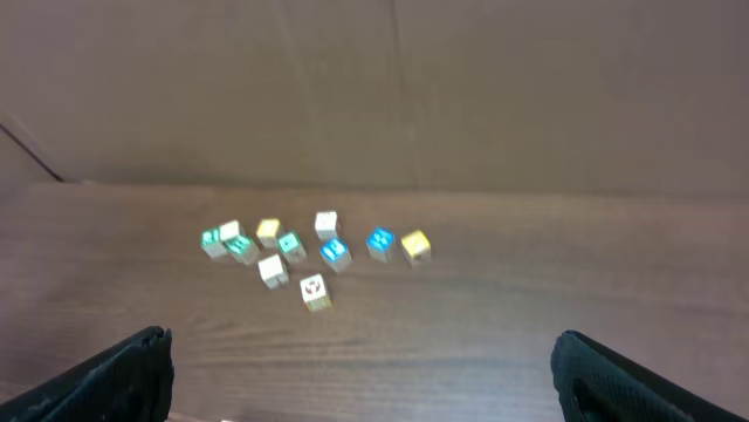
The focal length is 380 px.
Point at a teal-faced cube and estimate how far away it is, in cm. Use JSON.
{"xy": [334, 251], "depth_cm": 52.7}
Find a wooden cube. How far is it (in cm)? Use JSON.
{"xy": [417, 247], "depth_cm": 50.4}
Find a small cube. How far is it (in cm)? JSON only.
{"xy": [316, 297], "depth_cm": 48.8}
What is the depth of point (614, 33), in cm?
38.3
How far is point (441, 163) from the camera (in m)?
0.569
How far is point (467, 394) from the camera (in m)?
0.407
